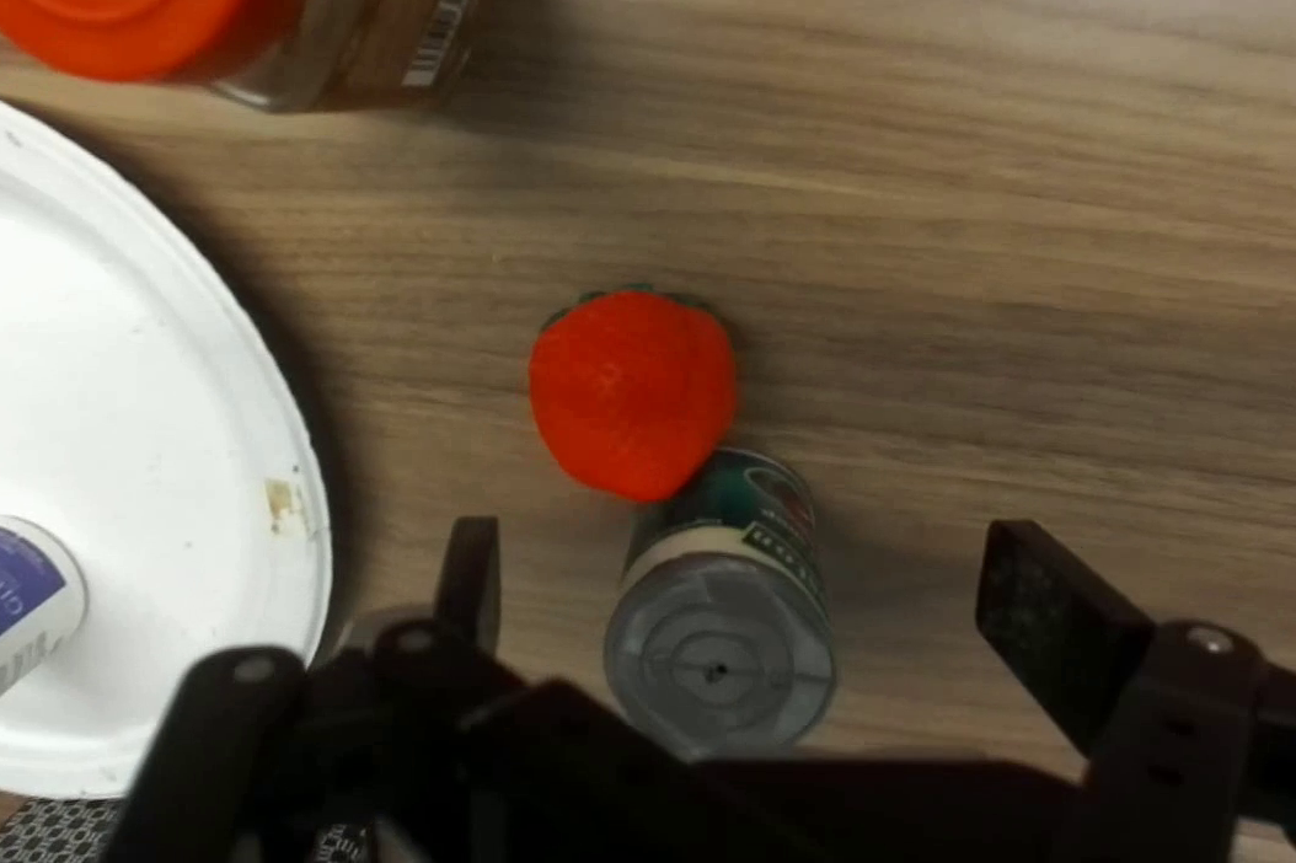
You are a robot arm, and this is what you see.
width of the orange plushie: 4.4 centimetres
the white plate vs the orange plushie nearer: the orange plushie
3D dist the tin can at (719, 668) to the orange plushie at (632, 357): 6.3 centimetres
